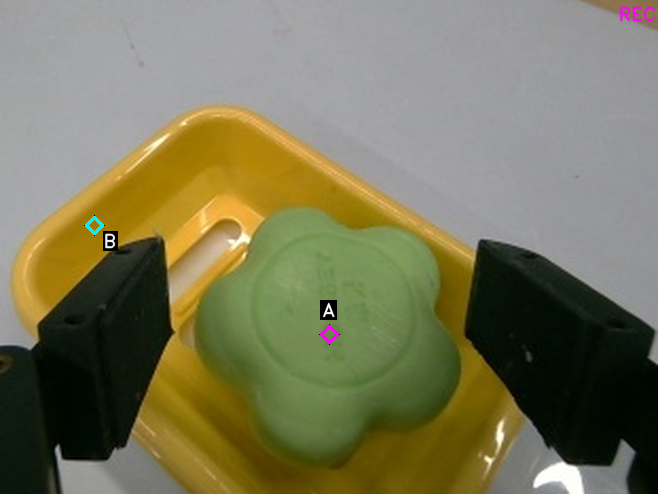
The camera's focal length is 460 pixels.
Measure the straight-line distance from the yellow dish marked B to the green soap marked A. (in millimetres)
The actual distance between the yellow dish marked B and the green soap marked A is close to 78mm.

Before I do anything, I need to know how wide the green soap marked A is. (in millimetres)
From the image, the width of the green soap marked A is estimated at 59mm.

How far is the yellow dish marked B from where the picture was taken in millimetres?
The depth of the yellow dish marked B is 136mm.

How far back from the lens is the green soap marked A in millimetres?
The z-distance from the camera to the green soap marked A is 103mm.

